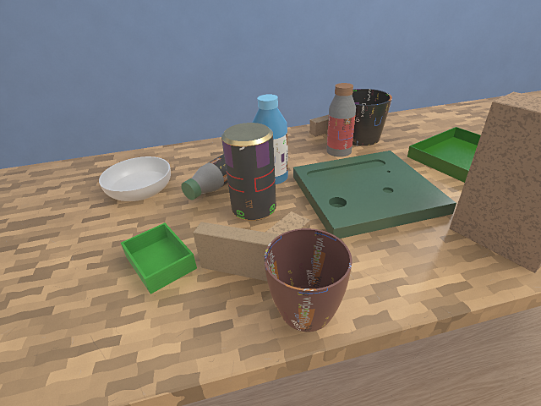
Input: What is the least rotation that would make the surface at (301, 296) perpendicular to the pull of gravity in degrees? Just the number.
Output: 88
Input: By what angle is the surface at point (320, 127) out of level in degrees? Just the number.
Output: 89
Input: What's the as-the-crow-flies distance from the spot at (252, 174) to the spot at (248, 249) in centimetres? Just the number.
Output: 11
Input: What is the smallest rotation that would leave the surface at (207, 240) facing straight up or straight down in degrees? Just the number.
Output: 90
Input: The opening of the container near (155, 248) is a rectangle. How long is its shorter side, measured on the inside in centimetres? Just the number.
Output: 5
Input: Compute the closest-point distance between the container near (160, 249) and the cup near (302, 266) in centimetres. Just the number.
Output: 10
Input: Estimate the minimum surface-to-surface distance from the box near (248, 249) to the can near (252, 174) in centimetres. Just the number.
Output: 8
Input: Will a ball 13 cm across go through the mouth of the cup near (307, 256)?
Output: No.
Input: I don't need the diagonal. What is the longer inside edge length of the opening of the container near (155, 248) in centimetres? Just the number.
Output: 7
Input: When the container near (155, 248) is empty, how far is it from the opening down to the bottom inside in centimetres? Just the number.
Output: 2
